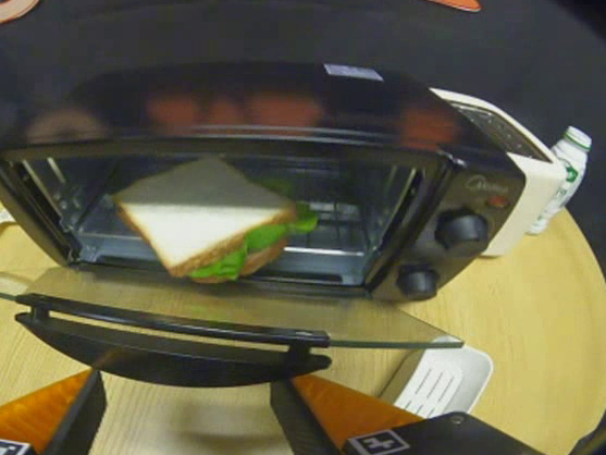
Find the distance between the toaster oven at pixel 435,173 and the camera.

7.5 in

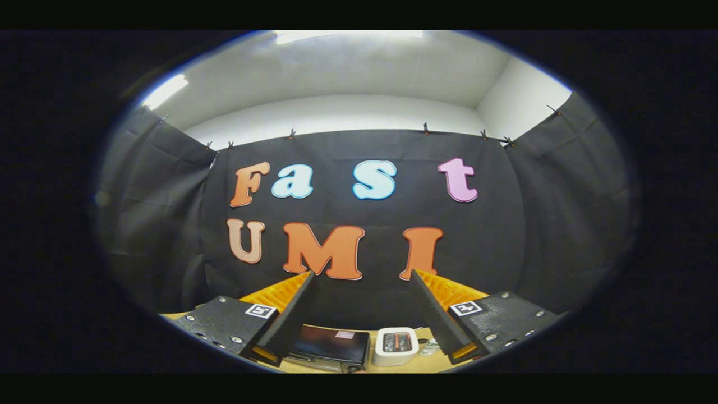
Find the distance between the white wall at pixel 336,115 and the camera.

72.5 in

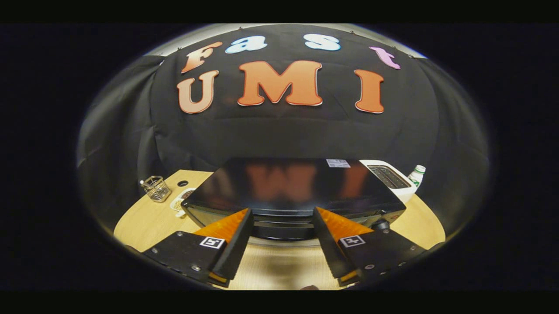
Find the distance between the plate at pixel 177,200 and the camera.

17.2 in

